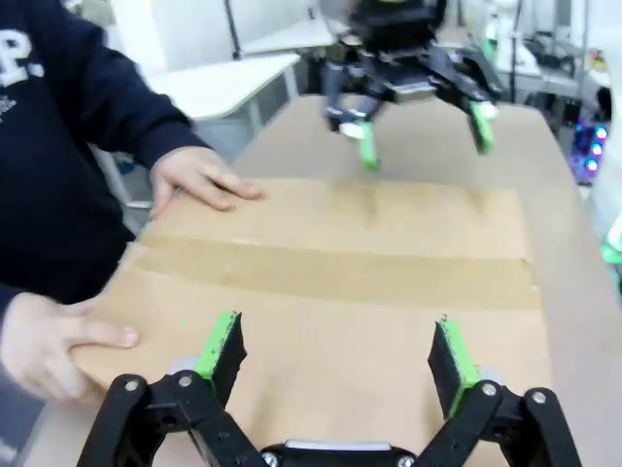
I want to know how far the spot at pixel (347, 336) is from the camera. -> 21.3 cm.
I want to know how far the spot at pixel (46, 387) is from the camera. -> 21.2 cm.
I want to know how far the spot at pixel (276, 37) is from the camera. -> 173.2 cm.
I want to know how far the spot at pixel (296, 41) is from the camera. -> 153.9 cm.
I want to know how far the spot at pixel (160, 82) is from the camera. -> 135.8 cm.
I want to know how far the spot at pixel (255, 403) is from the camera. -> 18.6 cm.
